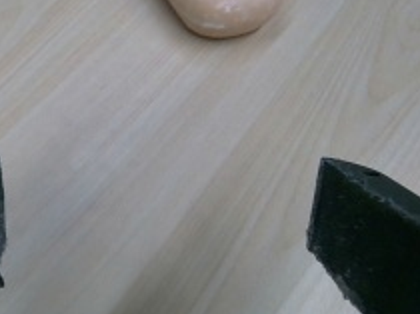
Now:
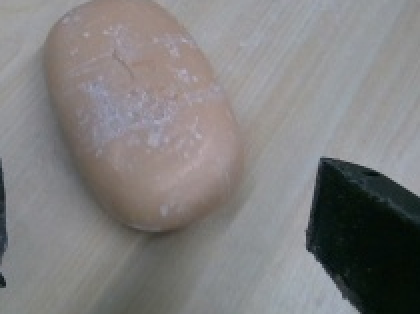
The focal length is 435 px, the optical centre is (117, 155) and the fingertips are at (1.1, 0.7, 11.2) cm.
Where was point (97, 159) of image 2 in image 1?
out of view
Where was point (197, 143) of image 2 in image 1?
out of view
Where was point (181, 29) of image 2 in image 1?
out of view
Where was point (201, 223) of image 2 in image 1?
[253, 36]
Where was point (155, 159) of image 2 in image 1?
out of view
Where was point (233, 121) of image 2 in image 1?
out of view
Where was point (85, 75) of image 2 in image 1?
out of view
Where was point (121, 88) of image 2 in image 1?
out of view
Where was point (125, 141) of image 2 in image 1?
out of view
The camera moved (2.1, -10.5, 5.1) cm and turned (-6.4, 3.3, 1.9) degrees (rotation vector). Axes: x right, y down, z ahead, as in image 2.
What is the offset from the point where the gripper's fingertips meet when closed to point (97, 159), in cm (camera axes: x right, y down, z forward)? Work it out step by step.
Same point in image 1: out of view, so can't triangulate
Depth ≈ 13.8 cm
Right of the camera = (x − centre x) × depth ÷ focal length = (97 − 117) × 13.8 ÷ 435 = -0.6 cm
Down from the camera = (y − centre y) × depth ÷ focal length = (159 − 155) × 13.8 ÷ 435 = 0.1 cm
From the fingertips = (right, down, depth) − fingertips = (-0.6, 0.1, 13.8) − (1.1, 0.7, 11.2) = (-1.7, -0.6, 2.6) cm
Would the fingertips close on that exact spot? no
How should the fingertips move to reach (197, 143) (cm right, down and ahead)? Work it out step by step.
Same point in image 1: out of view, so can't triangulate
Depth ≈ 13.8 cm
Right of the camera = (x − centre x) × depth ÷ focal length = (197 − 117) × 13.8 ÷ 435 = 2.5 cm
Down from the camera = (y − centre y) × depth ÷ focal length = (143 − 155) × 13.8 ÷ 435 = -0.4 cm
From the fingertips = (right, down, depth) − fingertips = (2.5, -0.4, 13.8) − (1.1, 0.7, 11.2) = (1.4, -1.1, 2.6) cm
Would the fingertips close on that exact spot? no
